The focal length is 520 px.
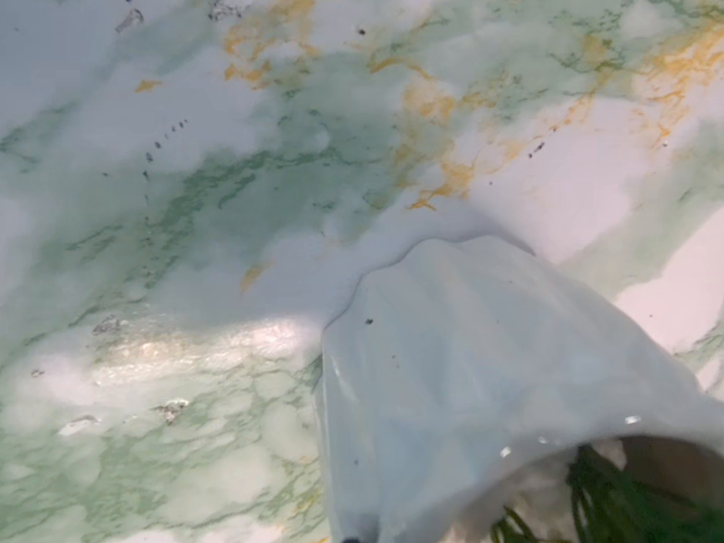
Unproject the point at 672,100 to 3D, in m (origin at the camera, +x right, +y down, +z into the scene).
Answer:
(0.097, -0.050, 0.158)

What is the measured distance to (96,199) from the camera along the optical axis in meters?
0.128

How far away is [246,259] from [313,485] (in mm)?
74

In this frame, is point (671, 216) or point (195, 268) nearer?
point (195, 268)

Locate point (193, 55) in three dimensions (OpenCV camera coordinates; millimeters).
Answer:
(-40, -48, 124)

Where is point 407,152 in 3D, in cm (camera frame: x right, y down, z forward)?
(1.3, -3.1, 14.3)

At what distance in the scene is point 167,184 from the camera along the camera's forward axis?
0.131 meters

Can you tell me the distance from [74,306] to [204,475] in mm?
60

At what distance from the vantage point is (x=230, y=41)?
0.125 m

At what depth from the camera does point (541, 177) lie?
15.5cm

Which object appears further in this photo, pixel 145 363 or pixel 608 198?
pixel 608 198

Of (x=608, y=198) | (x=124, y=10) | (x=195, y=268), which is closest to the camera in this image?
(x=124, y=10)

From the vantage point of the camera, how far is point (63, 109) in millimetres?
121

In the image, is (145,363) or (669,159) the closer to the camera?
(145,363)

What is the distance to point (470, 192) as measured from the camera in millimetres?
151

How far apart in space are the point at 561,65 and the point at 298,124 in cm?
7.6

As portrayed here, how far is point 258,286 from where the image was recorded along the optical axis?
0.144 meters

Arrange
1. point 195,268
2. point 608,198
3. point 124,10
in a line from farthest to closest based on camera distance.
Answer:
point 608,198 → point 195,268 → point 124,10

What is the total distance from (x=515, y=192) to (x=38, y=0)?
5.02 inches

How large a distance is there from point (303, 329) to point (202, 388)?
33mm

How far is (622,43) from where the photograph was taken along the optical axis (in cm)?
14.9

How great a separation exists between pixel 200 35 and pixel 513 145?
8.8 centimetres

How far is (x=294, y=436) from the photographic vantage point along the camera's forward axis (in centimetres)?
16.0
